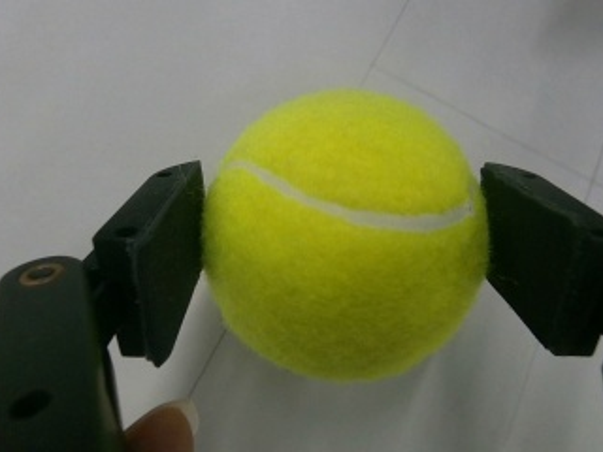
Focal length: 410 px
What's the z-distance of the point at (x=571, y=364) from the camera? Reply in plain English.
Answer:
From where the picture was taken, the point at (x=571, y=364) is about 12.9 centimetres away.
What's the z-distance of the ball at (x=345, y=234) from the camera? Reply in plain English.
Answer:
From where the picture was taken, the ball at (x=345, y=234) is about 7.1 centimetres away.
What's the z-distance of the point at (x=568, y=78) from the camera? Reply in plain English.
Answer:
From where the picture was taken, the point at (x=568, y=78) is about 15.8 centimetres away.
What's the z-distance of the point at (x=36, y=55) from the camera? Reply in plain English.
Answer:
From where the picture was taken, the point at (x=36, y=55) is about 14.0 centimetres away.
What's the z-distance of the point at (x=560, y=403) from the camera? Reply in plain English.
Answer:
From where the picture was taken, the point at (x=560, y=403) is about 12.6 centimetres away.
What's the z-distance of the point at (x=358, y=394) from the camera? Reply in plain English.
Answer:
From where the picture was taken, the point at (x=358, y=394) is about 12.2 centimetres away.
